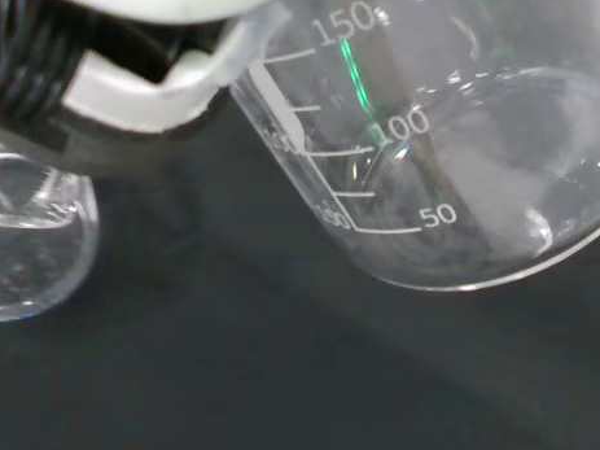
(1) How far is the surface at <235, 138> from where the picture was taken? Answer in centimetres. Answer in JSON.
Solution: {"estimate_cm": 32.8}
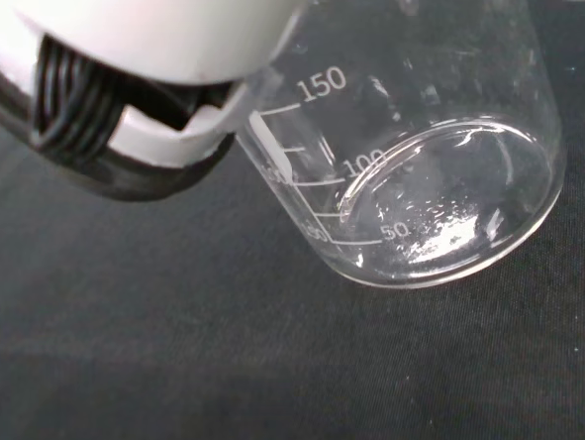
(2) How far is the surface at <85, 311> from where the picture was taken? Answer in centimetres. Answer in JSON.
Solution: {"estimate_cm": 24.8}
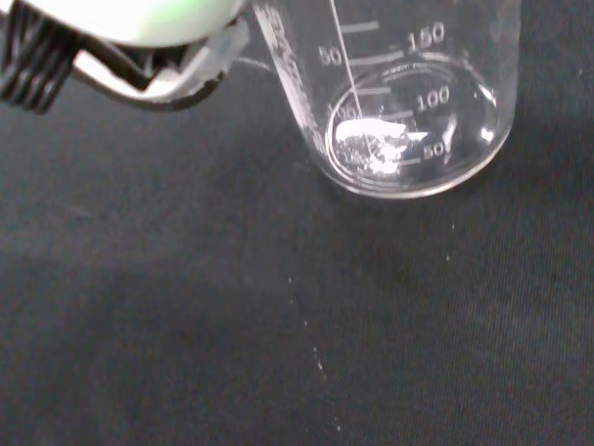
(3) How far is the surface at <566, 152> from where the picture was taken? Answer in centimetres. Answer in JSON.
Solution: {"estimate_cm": 16.8}
